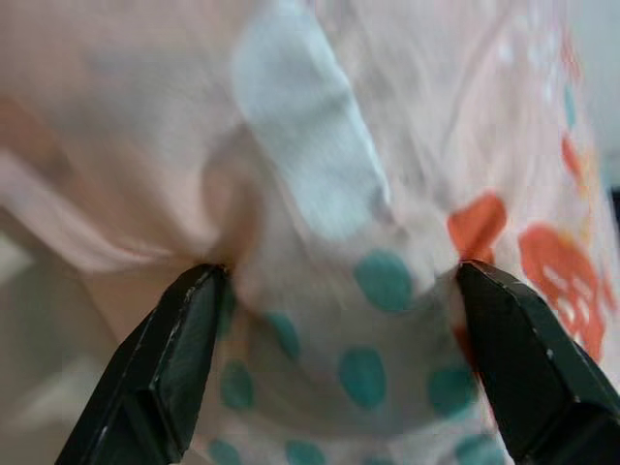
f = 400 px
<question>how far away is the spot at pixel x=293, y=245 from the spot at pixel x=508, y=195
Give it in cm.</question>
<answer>6.8 cm</answer>
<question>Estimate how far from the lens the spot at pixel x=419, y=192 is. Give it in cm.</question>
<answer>9.7 cm</answer>
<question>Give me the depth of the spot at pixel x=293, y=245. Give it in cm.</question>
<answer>8.9 cm</answer>
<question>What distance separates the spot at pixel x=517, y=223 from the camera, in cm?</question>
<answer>11.6 cm</answer>
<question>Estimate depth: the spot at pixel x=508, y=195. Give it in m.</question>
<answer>0.115 m</answer>
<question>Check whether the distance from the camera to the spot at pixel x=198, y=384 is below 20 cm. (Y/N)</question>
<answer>Y</answer>
